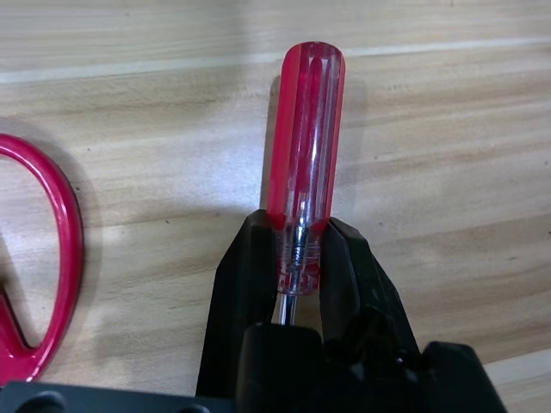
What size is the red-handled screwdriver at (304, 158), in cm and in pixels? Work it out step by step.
True size ≈ 8.5 cm
Edge pixels: (289, 307), (316, 42)
Size in the image = √((316 - 289)² + (307 - 42)²) = 266 px
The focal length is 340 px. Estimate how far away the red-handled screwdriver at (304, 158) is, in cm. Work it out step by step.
Depth = focal length × true size / size in the image = 340 × 8.5 / 266 = 10.9 cm
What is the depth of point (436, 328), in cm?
12.4
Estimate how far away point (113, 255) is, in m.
0.117
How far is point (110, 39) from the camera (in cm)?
12.6
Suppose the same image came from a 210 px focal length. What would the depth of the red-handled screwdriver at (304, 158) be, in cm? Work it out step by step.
Depth = focal length × true size / size in the image = 210 × 8.5 / 266 = 6.7 cm
